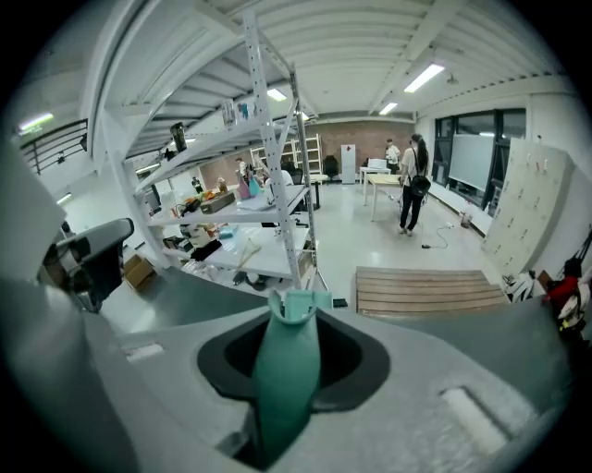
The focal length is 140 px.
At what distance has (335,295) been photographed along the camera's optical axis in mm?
1366

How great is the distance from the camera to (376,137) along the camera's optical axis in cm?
405.4

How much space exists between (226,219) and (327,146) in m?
5.502

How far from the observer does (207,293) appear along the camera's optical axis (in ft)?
3.859

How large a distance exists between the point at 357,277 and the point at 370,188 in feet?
13.266

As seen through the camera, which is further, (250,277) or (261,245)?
(250,277)

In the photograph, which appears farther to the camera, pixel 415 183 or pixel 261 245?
pixel 415 183

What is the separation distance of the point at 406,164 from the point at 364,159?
12.594ft

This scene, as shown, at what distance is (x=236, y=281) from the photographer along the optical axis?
142.4 cm

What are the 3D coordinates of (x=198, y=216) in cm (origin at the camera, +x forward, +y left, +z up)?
(85.7, 69.1, 15.0)

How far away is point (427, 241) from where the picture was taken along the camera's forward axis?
69.50 inches

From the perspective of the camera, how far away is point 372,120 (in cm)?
378.5

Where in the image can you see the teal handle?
(285,379)

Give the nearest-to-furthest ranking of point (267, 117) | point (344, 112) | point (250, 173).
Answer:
point (267, 117) → point (250, 173) → point (344, 112)

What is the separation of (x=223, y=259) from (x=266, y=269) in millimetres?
449

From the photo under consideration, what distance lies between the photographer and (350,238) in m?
2.158

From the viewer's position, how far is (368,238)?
2.084 meters

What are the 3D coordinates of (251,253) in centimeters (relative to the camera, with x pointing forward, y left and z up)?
(112.3, 38.0, -13.0)
